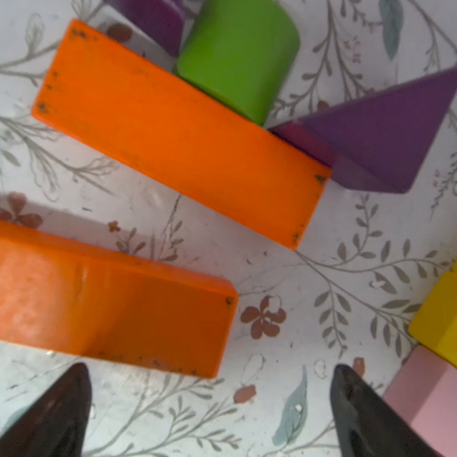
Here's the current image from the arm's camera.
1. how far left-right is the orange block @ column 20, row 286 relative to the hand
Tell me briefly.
Close to 0.056m left.
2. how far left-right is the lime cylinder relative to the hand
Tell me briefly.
Close to 0.009m right.
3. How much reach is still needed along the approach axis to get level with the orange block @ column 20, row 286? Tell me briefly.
About 0.008m.
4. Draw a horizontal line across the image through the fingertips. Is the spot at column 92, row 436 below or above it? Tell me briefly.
In the image, the spot at column 92, row 436 is below the fingertips.
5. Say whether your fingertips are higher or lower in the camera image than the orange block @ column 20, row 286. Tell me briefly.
The fingertips are lower in the camera image.
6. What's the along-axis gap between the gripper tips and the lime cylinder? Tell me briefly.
0.039m more.
